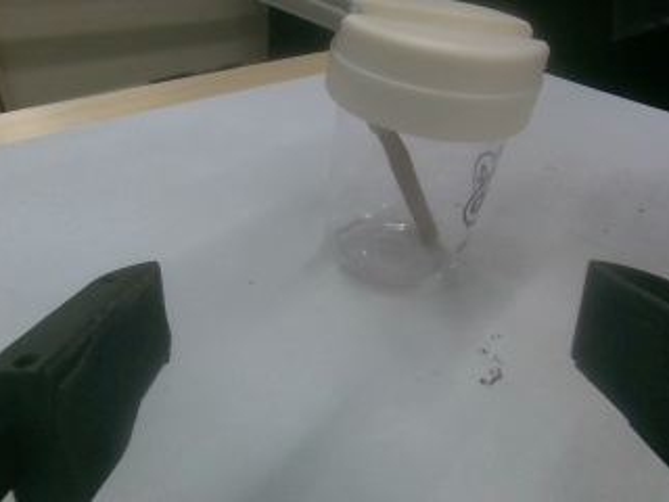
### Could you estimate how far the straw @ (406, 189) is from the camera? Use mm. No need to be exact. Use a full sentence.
The straw @ (406, 189) has a depth from the camera of 179 mm.

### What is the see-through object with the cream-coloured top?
It is a clear container, like a jar or cup, with a lid on it.

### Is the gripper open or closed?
It is open.

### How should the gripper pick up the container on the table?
Grip it gently around its sides and keep it upright, as the thin clear walls could bend or crack.

